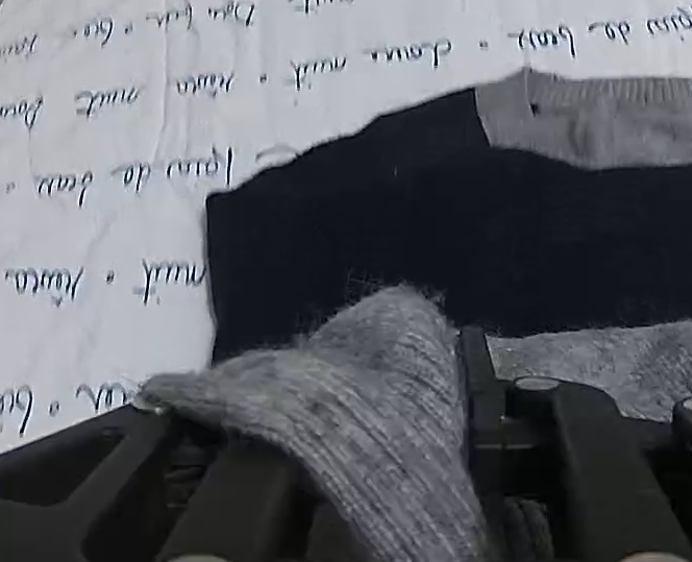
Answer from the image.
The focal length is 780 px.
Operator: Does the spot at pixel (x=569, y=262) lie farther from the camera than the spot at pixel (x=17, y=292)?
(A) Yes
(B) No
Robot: B
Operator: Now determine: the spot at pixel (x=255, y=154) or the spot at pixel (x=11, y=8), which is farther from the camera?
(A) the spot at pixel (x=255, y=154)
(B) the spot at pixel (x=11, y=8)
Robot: B
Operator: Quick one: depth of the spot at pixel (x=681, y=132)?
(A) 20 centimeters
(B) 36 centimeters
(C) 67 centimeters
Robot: B
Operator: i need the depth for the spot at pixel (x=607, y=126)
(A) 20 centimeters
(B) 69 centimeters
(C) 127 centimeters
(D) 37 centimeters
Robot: D
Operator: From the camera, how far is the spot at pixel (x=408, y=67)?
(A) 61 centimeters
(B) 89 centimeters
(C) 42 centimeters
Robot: C
